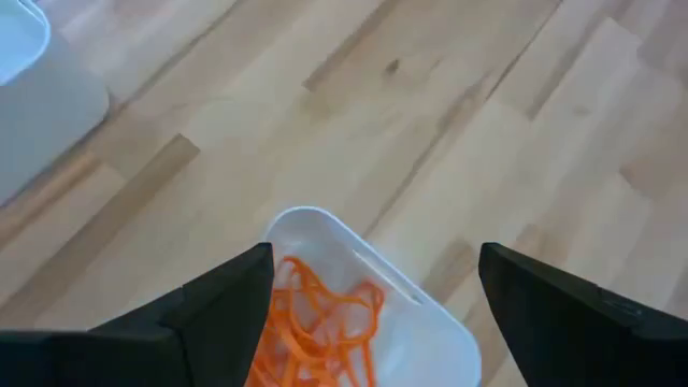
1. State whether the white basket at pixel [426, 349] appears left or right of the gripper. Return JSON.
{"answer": "right"}
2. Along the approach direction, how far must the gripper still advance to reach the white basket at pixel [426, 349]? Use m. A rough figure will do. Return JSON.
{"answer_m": 0.11}
